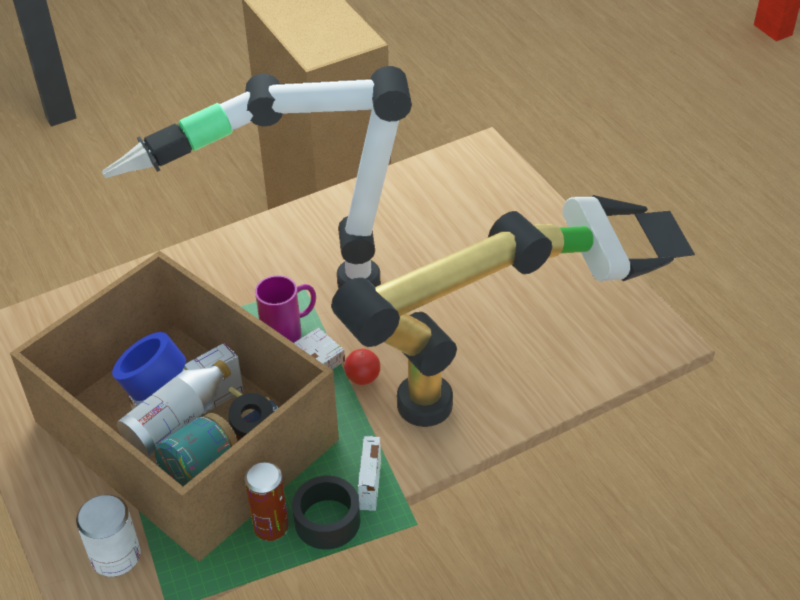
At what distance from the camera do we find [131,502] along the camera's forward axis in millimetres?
1871

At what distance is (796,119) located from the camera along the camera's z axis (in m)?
4.029

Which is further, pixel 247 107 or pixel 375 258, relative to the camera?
pixel 375 258

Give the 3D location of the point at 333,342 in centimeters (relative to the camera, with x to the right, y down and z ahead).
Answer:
(-11.3, 7.2, 206.2)

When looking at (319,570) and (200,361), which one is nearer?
(200,361)

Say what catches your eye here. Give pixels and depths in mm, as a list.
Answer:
- box [369,473]: 1830 mm
- bottle [172,407]: 1793 mm

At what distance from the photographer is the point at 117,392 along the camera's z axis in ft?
6.653

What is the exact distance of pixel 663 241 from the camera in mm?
2099

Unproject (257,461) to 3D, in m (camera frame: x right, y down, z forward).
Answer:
(-0.210, 0.237, 1.792)

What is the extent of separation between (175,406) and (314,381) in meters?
0.208

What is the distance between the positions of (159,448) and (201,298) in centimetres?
31.4

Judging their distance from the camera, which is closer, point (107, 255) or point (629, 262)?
point (629, 262)

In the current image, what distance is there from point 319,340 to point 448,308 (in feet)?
0.804

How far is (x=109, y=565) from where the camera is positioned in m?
1.762

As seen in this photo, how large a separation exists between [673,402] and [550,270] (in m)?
1.136

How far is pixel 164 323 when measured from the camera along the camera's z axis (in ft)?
6.920

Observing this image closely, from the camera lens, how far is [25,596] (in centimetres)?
283.9

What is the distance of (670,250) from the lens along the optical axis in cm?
209.5
